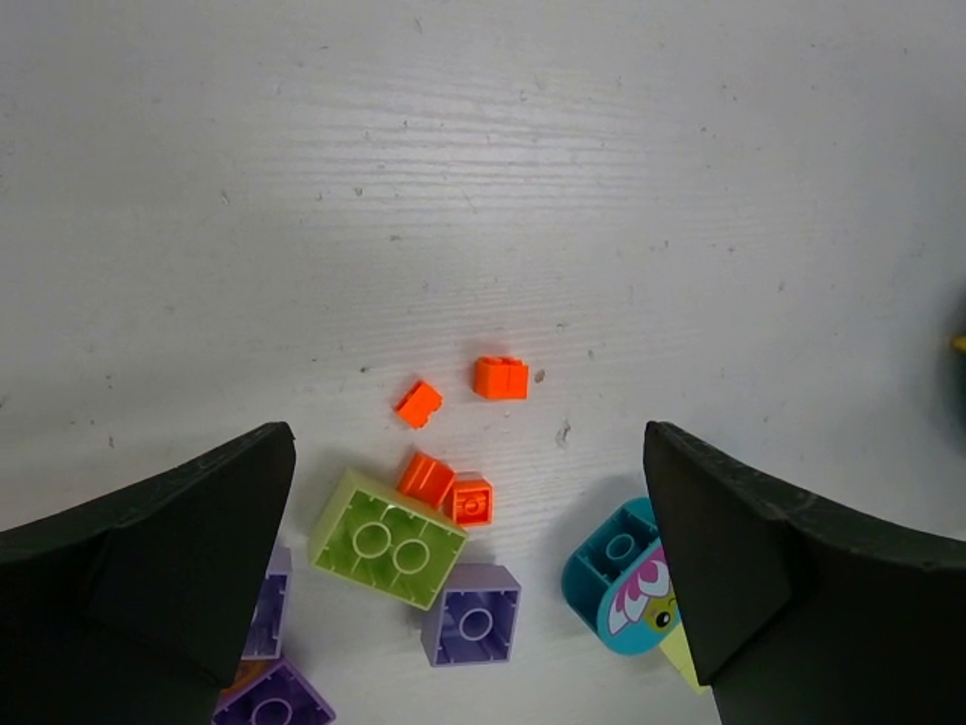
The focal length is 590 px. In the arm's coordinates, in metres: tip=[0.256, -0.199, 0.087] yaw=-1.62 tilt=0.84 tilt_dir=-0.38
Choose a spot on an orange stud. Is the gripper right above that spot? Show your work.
Orange stud: pixel (420, 401)
Spot straight below the gripper: (405, 396)
Error right in the picture ≈ 0.006 m
Error up in the picture ≈ -0.002 m
Picture right, in the arm's axes = (cos(yaw), sin(yaw)) = (cos(-1.62), sin(-1.62)) = (-0.049, -0.999)
Picture up, in the arm's axes = (-sin(yaw), cos(yaw)) = (0.999, -0.049)
Move = error right × picture right + error up × picture up = 0.006 × (-0.049, -0.999) + (-0.002) × (0.999, -0.049) = (-0.002, -0.006) m
Goal = tip + move = (0.256, -0.199) + (-0.002, -0.006) = (0.254, -0.205) m
Distance to move = √((-0.002)² + (-0.006)²) = 0.006 m
Lined up (within 0.02 m)? 0.006 < 0.02, so yes
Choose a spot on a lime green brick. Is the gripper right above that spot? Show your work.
Lime green brick: pixel (378, 536)
Spot straight below the gripper: (405, 396)
Error right in the picture ≈ -0.013 m
Error up in the picture ≈ -0.048 m
Picture right, in the arm's axes = (cos(yaw), sin(yaw)) = (cos(-1.62), sin(-1.62)) = (-0.049, -0.999)
Picture up, in the arm's axes = (-sin(yaw), cos(yaw)) = (0.999, -0.049)
Move = error right × picture right + error up × picture up = -0.013 × (-0.049, -0.999) + (-0.048) × (0.999, -0.049) = (-0.047, 0.015) m
Goal = tip + move = (0.256, -0.199) + (-0.047, 0.015) = (0.209, -0.184) m
Distance to move = √((-0.047)² + 0.015²) = 0.049 m
Lined up (within 0.02 m)? 0.049 ≥ 0.02, so no
